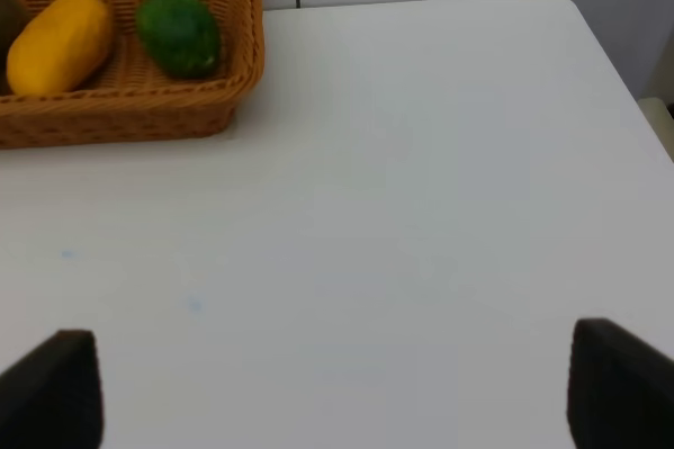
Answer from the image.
Query: How far in front of the tool tip does the tan basket at (89, 114) sit along the gripper's axis, ignoring sideways offset? Measure in cm.
Result: 38.0
Query: can u tell if the tan basket at (89, 114) is left or right of gripper
Result: left
